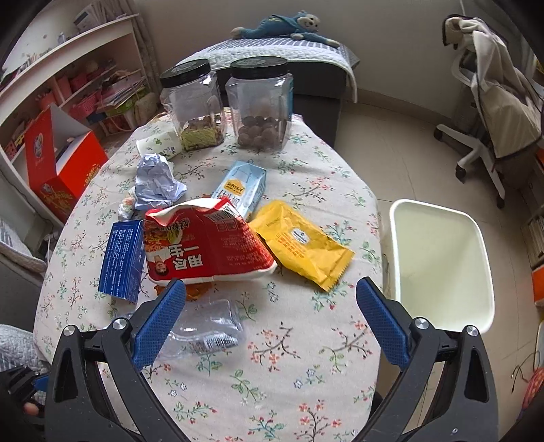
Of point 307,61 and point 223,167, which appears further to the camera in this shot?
point 307,61

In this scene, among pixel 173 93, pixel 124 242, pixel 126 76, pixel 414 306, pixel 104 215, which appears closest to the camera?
pixel 124 242

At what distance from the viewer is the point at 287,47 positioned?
0.452m

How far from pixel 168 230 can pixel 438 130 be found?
4.365 ft

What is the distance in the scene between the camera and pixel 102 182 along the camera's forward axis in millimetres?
366

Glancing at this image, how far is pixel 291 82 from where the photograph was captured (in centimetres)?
30.1

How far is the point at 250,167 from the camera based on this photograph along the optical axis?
11.84 inches

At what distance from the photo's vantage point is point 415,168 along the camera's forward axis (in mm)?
711

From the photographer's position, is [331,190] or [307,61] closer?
[331,190]

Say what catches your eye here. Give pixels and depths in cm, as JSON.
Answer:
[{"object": "milk carton", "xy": [241, 187], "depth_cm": 28.7}, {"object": "white bin", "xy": [442, 258], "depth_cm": 34.6}, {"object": "bottle", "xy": [207, 326], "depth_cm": 18.1}, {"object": "yellow packet", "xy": [303, 245], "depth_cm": 25.5}, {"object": "red wrapper", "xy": [207, 245], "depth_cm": 20.3}]

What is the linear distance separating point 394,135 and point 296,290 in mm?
966

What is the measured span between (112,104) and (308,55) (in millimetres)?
1044

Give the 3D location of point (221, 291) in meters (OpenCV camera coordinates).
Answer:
(-0.059, 0.082, 0.234)

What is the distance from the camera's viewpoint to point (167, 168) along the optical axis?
0.271 metres

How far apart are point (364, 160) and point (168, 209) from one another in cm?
74.5

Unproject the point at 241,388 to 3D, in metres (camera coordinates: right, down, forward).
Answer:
(-0.033, 0.177, 0.172)

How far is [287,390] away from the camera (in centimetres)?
16.9

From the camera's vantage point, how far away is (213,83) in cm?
30.2
